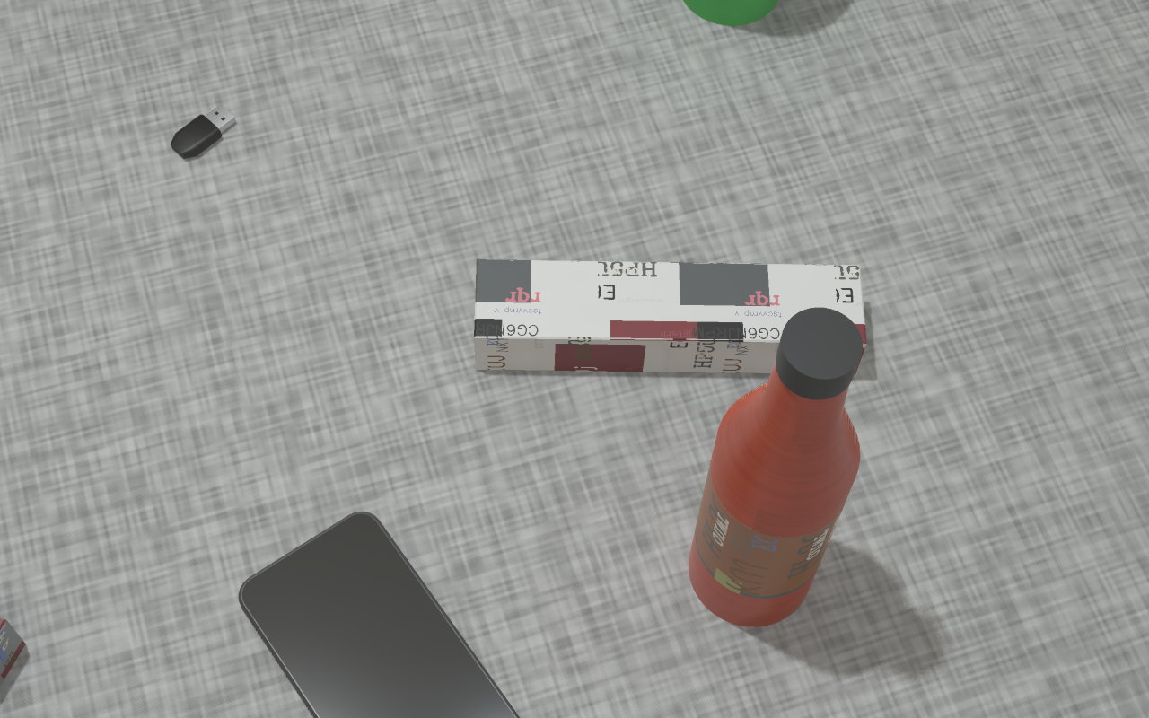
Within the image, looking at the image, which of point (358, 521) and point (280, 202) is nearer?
point (358, 521)

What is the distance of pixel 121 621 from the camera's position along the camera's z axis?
827mm

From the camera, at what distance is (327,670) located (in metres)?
0.81

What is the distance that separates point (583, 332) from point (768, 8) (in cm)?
25.2

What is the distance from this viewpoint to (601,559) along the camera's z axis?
848 millimetres

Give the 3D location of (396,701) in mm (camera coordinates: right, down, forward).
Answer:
(-82, 157, 804)

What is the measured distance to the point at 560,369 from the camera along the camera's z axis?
35.13 inches

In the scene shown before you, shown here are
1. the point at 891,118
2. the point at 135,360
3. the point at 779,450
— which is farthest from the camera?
the point at 891,118

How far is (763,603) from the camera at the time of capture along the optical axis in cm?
80.4

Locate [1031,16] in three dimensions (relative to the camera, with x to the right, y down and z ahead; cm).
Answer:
(26.3, -19.7, 100.9)

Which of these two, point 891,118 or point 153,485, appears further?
point 891,118

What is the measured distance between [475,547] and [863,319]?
22.3cm

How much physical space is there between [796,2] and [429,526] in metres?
0.38

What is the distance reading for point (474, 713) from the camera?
2.633 feet

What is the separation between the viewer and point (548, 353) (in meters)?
0.88

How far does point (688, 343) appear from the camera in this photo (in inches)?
34.14

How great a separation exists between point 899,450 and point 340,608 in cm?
28.7
